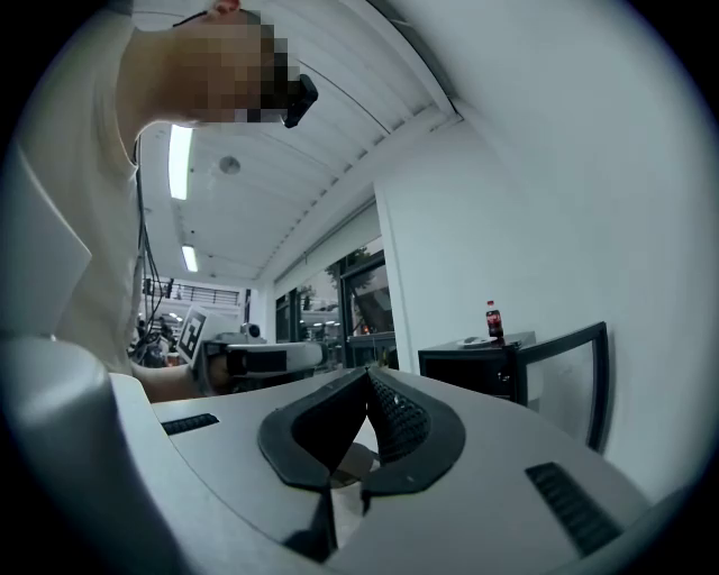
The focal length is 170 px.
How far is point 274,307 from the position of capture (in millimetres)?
3679

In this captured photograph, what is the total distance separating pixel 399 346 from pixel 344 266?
128.1 centimetres

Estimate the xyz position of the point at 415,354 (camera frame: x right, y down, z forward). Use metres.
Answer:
(0.303, 0.423, 1.021)

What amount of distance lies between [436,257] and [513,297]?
49.4 cm

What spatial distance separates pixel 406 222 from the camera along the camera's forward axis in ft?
3.921

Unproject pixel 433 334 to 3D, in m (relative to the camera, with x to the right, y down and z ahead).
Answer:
(0.392, 0.277, 0.962)

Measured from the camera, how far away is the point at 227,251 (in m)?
2.703

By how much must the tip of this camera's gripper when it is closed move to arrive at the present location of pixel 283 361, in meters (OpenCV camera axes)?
(-0.070, 0.014, 0.033)

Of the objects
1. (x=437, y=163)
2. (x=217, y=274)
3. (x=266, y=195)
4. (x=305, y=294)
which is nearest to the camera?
(x=437, y=163)

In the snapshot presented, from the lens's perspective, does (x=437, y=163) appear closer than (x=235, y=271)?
Yes

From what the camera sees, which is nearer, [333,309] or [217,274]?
[333,309]

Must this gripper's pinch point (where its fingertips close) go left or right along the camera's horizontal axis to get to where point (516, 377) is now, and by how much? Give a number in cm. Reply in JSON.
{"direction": "right", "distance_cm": 36.9}

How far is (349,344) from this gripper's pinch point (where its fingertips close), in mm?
1828

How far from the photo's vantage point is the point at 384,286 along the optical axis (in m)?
1.655

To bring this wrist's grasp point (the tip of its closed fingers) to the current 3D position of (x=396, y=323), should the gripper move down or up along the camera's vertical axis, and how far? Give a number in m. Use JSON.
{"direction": "down", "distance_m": 0.192}

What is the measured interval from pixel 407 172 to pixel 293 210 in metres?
1.701

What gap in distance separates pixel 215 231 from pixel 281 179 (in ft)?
5.280

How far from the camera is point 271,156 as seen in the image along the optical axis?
4.393ft

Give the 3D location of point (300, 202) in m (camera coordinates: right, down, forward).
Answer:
(-0.914, -1.165, 2.084)

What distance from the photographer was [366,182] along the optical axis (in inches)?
61.69

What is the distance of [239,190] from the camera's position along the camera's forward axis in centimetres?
161.4

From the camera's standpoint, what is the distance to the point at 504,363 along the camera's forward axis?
39.5cm

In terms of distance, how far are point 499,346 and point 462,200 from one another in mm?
906

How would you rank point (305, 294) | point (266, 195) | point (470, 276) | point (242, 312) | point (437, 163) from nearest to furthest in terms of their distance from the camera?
point (470, 276), point (437, 163), point (266, 195), point (305, 294), point (242, 312)

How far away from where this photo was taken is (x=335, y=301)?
6.931 feet

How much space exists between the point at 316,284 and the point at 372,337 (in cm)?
129.5

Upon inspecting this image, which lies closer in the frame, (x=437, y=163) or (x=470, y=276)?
(x=470, y=276)
